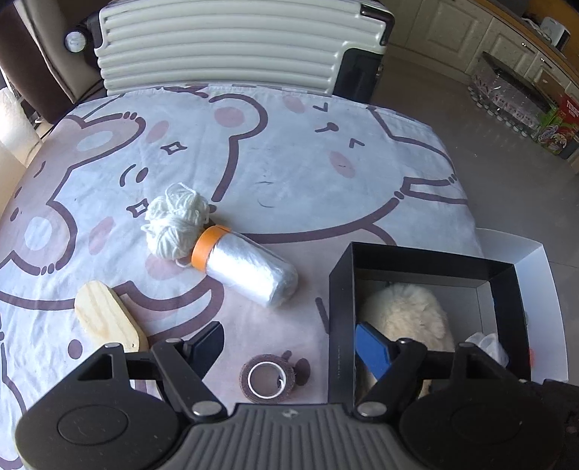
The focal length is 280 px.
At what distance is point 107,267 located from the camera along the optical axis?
0.798 feet

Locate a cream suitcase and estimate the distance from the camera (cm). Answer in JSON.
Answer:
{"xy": [234, 38], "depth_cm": 34.1}

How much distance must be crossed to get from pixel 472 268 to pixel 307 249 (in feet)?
0.573

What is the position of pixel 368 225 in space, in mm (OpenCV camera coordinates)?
(88, -11, 306)

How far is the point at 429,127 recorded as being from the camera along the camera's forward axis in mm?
438

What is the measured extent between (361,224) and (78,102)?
570 millimetres

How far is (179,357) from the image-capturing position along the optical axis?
8.1 centimetres

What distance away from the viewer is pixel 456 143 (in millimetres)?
747

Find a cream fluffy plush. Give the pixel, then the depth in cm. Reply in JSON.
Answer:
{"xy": [406, 310], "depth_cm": 18.6}

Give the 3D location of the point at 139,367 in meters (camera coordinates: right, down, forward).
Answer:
(-0.052, 0.044, 0.078)

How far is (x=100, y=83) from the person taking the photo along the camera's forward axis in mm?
418

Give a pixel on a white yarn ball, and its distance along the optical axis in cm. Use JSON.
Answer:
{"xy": [176, 221], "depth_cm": 23.7}

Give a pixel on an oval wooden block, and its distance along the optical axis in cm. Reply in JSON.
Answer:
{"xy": [106, 318], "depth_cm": 19.9}

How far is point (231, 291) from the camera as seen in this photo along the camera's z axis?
0.249 meters

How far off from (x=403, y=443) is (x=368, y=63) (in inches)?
18.74

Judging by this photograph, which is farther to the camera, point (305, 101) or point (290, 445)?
point (305, 101)

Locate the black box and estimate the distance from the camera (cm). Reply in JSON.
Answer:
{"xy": [340, 307], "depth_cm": 21.5}

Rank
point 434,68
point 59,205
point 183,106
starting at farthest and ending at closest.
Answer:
point 434,68
point 183,106
point 59,205

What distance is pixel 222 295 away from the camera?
0.246m

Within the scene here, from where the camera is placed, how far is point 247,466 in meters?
0.039

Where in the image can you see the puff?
[488,344]

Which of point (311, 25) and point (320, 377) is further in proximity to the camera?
point (311, 25)

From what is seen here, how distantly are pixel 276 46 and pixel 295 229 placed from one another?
29.3 cm
